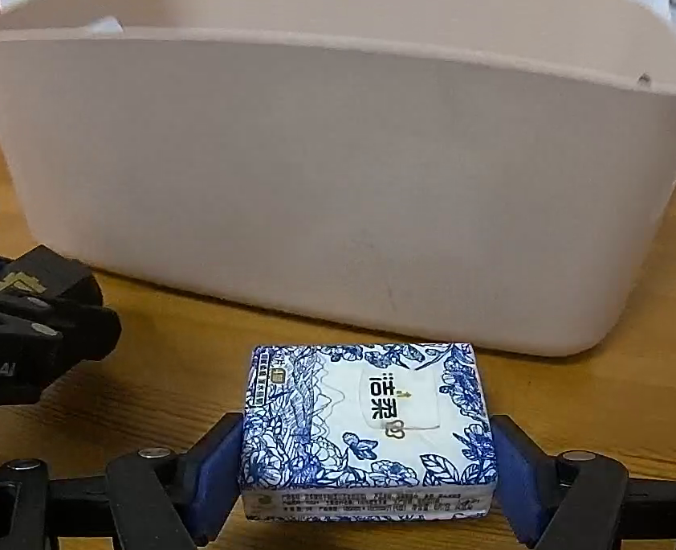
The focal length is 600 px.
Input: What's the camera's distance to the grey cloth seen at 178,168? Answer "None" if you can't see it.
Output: None
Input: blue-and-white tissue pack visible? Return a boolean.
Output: True
